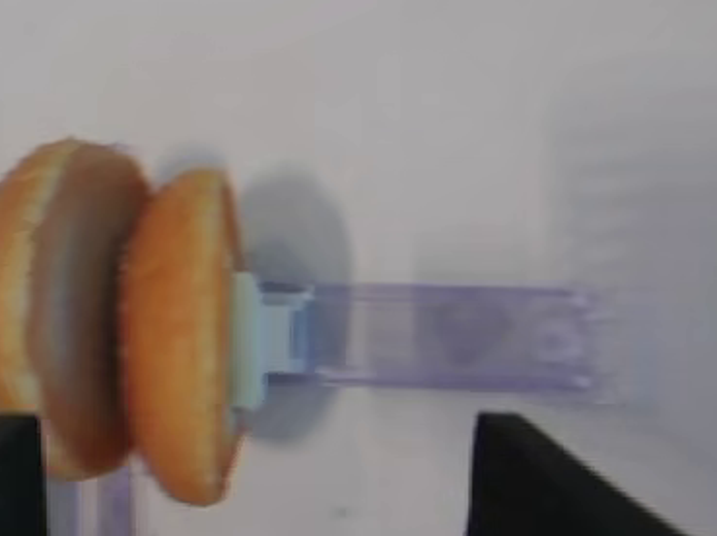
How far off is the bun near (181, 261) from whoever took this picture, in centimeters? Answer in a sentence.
The bun near (181, 261) is at a depth of 22.6 cm.
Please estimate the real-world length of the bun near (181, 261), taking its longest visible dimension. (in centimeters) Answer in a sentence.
Lengthwise, the bun near (181, 261) comes in at around 8.3 cm.
